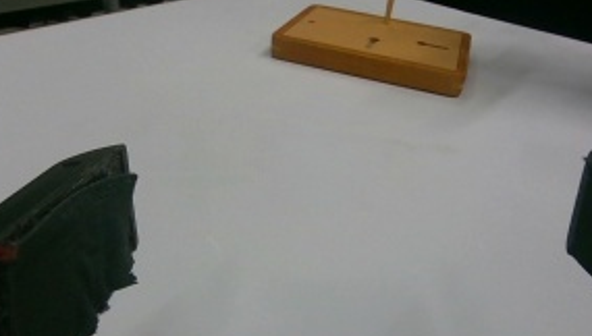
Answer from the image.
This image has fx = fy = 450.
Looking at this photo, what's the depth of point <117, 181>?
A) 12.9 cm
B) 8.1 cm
B

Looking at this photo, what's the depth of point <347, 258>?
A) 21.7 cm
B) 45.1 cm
A

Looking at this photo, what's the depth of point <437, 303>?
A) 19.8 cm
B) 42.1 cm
A

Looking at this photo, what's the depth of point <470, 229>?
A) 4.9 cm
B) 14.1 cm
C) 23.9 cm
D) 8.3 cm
C

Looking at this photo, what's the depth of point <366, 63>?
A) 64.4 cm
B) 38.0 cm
B

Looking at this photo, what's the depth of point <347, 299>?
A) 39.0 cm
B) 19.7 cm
B

